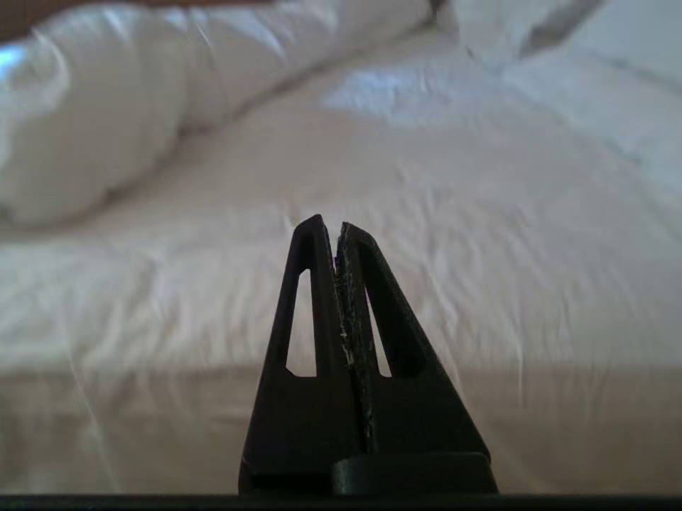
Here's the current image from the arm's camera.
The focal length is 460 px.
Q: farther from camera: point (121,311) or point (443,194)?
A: Point (443,194)
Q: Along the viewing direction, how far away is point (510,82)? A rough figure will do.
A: 111 cm
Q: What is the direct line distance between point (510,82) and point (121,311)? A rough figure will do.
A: 101 cm
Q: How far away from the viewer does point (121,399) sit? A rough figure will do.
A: 44 cm
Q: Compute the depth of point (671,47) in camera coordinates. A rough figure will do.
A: 82 cm
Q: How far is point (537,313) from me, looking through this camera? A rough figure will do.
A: 47 cm
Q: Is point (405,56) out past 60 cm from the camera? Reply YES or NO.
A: YES
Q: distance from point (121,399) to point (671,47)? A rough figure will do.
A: 99 cm
